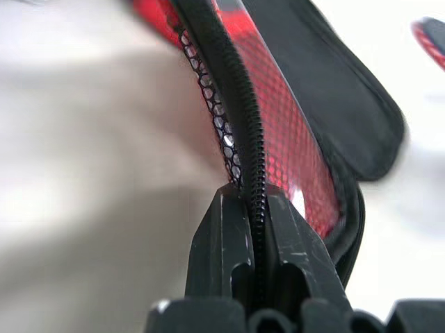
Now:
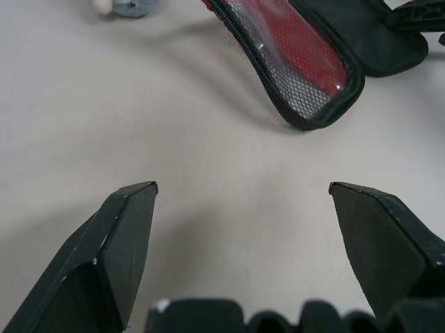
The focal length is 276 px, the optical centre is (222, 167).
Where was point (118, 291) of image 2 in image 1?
on the gripper
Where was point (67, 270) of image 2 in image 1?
on the gripper
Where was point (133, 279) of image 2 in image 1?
on the gripper
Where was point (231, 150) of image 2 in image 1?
hidden
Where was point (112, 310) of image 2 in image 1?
on the gripper
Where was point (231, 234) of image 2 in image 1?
out of view
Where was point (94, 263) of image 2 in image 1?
on the gripper
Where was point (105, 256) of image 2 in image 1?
on the gripper
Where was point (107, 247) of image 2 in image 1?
on the gripper
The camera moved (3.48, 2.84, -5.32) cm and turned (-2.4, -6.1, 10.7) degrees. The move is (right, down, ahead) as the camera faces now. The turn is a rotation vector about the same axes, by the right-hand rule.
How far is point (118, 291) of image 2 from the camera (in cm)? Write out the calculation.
Match in image 1: it moves with the camera, so can't triangulate
Depth ~ 6.5 cm
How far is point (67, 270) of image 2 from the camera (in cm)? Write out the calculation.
Match in image 1: it moves with the camera, so can't triangulate
Depth ~ 5.7 cm
